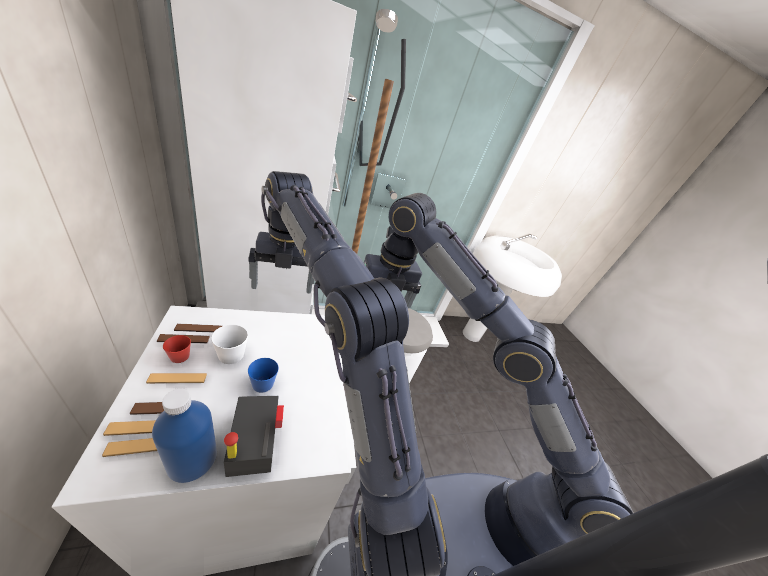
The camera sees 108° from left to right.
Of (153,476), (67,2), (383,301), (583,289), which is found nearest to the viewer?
(383,301)

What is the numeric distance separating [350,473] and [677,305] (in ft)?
10.299

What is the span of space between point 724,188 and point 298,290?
3351mm

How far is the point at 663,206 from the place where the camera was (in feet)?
8.356

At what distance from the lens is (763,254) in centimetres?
199.9

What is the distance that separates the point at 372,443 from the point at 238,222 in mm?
1250

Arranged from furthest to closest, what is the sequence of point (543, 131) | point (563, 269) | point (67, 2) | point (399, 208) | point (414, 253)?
point (563, 269), point (543, 131), point (67, 2), point (414, 253), point (399, 208)

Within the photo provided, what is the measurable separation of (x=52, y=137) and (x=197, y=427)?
3.308 feet

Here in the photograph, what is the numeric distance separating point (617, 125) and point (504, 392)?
7.016 feet

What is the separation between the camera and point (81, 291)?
102.1 centimetres

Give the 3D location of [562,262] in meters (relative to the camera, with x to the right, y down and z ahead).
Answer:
(1.753, -0.250, 2.738)

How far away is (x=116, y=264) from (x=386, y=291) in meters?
1.448

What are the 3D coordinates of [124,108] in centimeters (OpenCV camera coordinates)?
(-107.7, -74.5, 115.7)

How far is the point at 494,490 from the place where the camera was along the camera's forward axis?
25.66 inches

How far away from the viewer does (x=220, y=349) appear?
0.827 meters

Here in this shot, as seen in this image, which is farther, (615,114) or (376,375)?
(615,114)

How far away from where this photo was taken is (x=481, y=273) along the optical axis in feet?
1.509

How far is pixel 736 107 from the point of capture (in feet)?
6.842

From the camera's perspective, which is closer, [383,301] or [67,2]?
[383,301]

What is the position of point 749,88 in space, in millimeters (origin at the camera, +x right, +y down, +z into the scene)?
(2641, -1441, 2014)

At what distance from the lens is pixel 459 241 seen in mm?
456

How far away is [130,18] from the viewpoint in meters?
1.138

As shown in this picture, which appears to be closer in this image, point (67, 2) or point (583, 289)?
point (67, 2)
